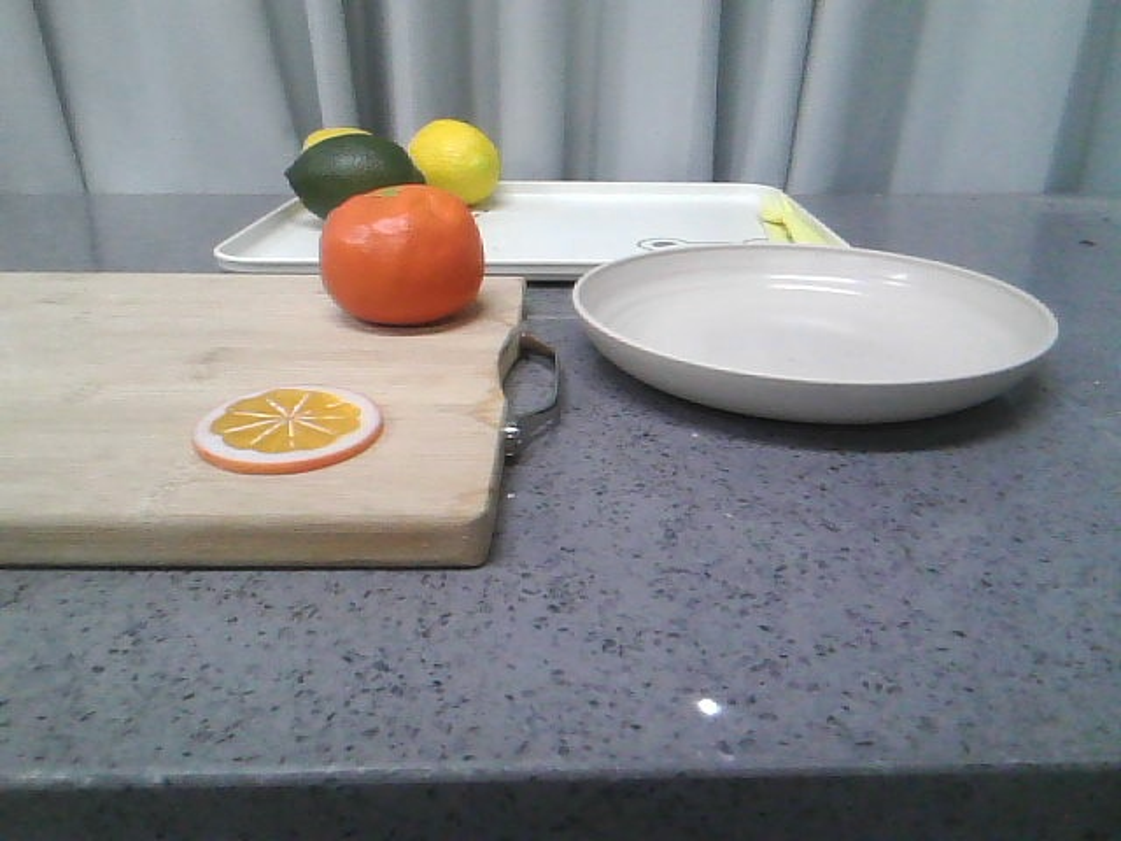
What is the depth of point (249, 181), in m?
0.751
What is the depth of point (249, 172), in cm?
74.8
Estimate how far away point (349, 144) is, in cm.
57.9
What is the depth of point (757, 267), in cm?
46.0
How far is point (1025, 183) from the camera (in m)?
0.765
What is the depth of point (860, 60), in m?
0.734
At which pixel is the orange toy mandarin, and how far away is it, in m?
(394, 253), 0.343 m
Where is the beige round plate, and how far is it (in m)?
(922, 328), 0.406 m
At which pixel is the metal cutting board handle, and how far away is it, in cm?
(521, 344), 38.0 cm
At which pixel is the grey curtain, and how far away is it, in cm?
(98, 97), 74.1 cm
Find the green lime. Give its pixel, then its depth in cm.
(330, 170), 57.5 cm
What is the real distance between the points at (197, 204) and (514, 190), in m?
0.285
